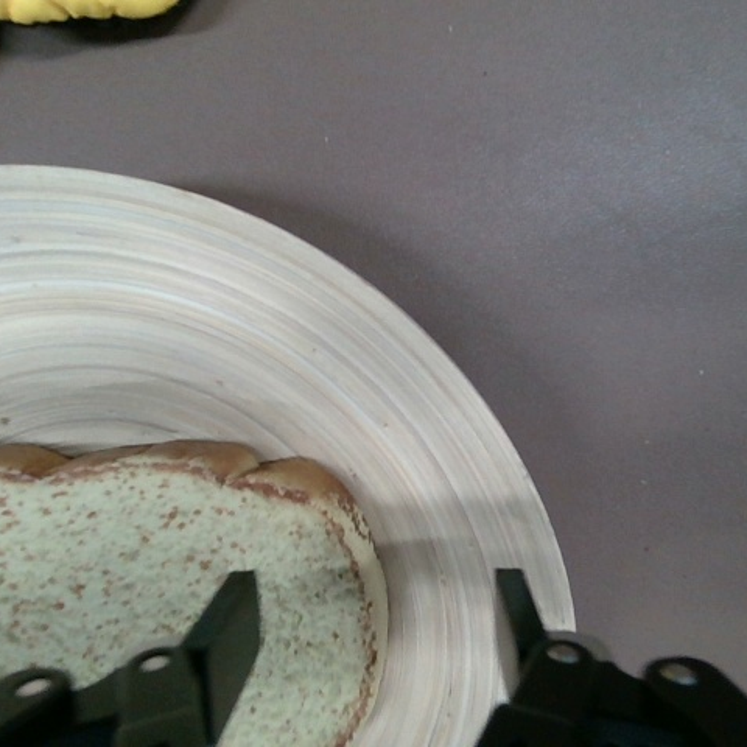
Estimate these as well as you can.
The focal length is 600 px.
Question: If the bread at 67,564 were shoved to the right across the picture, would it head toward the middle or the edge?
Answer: the middle

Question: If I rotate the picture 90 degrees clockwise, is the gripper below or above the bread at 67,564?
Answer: below

